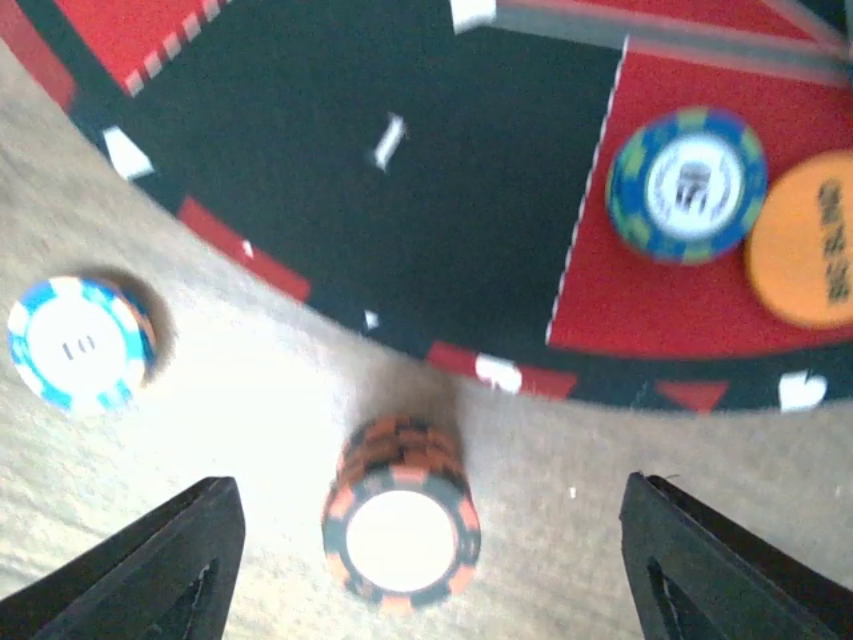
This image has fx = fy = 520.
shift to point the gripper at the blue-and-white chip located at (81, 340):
Left 10.4 cm, then up 0.1 cm.
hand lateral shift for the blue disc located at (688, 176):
Right 7.0 cm.
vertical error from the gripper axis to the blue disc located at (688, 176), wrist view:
Up 4.7 cm.
